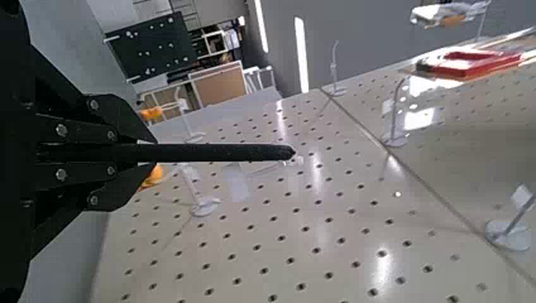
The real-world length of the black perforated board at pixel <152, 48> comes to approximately 1.098 meters.
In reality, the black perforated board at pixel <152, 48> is 0.773 meters wide.
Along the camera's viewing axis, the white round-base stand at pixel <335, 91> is 0.531 meters out.
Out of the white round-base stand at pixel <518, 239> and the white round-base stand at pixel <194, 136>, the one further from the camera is the white round-base stand at pixel <194, 136>.
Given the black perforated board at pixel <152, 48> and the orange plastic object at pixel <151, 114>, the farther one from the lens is the black perforated board.
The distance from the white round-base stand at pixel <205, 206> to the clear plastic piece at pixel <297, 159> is 0.146 meters.
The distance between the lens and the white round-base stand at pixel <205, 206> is 0.360 meters.
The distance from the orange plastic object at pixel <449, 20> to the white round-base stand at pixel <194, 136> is 0.495 meters.
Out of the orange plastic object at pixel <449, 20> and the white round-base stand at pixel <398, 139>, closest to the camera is the white round-base stand.
